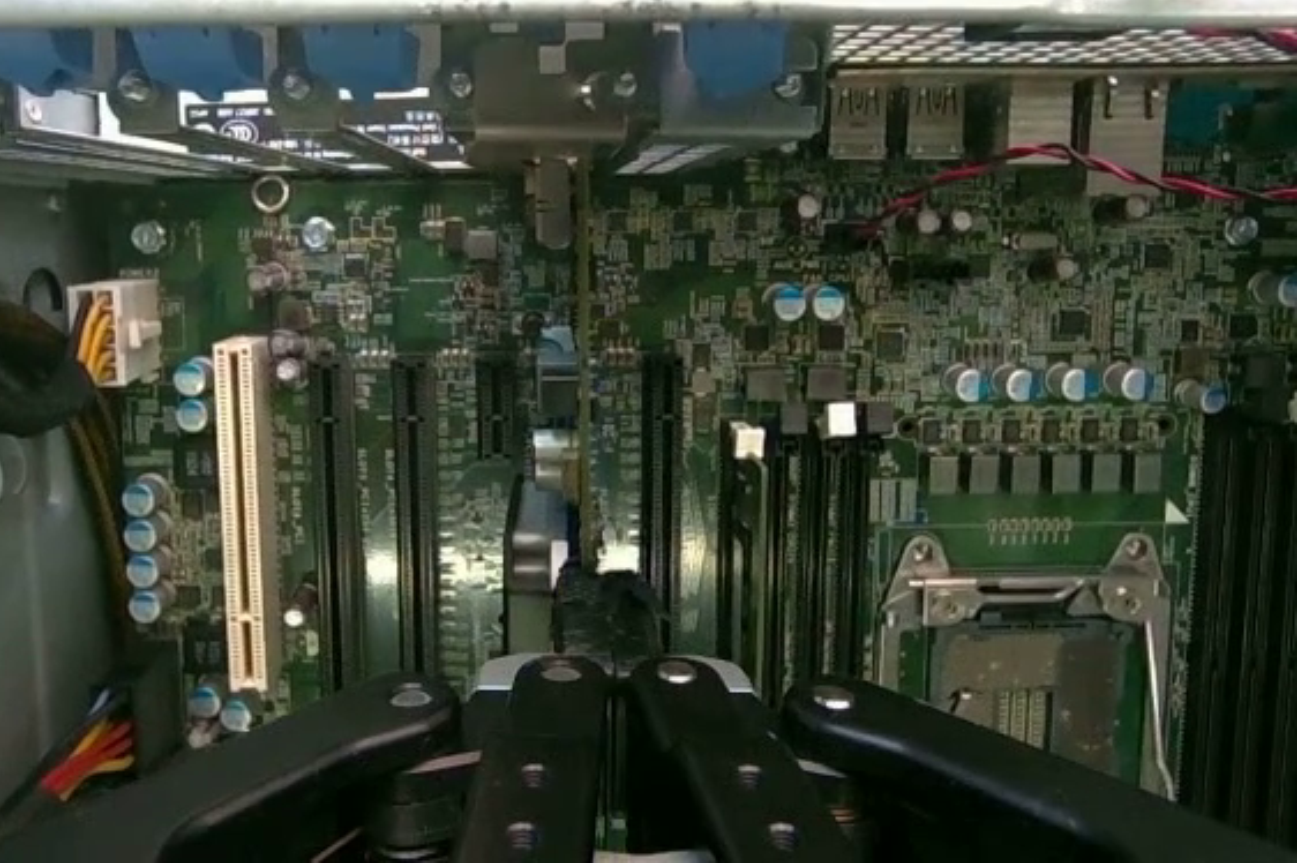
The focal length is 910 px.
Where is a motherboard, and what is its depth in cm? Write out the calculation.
Position in the image: (873, 402)
Edges: (127, 389), (1205, 448)
Apparent size = sqrt((1205 - 127)^2 + (448 - 389)^2) = 1080 px
Physical size ≈ 27.4 cm
Distance from the camera = focal length * physical size / apparent size = 910 * 27.4 / 1080 = 23.1 cm
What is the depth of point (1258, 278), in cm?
22.6
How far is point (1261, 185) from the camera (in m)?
0.224
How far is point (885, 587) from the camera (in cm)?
23.3
